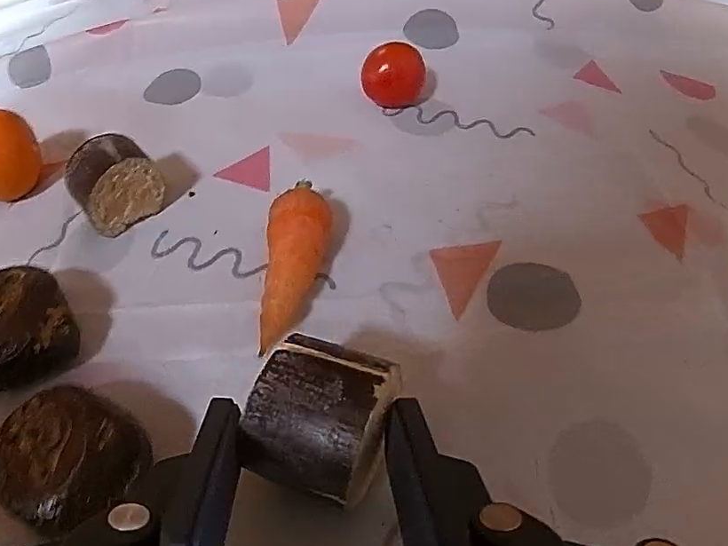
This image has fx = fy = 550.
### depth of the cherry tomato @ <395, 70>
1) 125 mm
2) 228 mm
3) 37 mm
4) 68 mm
2

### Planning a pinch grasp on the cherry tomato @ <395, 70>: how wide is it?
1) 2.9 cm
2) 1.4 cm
1

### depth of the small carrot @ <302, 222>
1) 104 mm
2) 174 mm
2

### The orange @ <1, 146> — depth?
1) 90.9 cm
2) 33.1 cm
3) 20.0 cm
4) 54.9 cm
3

